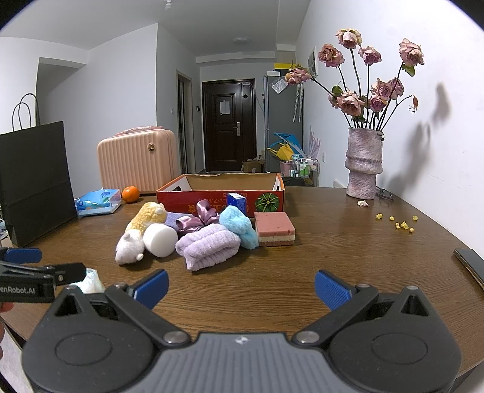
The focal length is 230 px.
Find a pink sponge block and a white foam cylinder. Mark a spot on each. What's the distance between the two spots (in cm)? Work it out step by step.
Pink sponge block: pixel (275, 228), depth ≈ 42.7 cm
White foam cylinder: pixel (160, 239), depth ≈ 37.8 cm
Offset in the image plane ≈ 20.8 cm
Depth offset = 42.7 - 37.8 = 4.9 cm
Total distance = √(offset in the image plane² + depth offset²) = √(20.8² + 4.9²) = 21.4 cm
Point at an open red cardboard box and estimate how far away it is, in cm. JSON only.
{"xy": [220, 199], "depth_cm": 55.0}
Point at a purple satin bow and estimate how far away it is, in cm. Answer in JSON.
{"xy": [197, 219], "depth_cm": 44.7}
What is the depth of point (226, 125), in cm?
473.7
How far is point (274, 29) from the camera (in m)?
2.642
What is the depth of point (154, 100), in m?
2.572
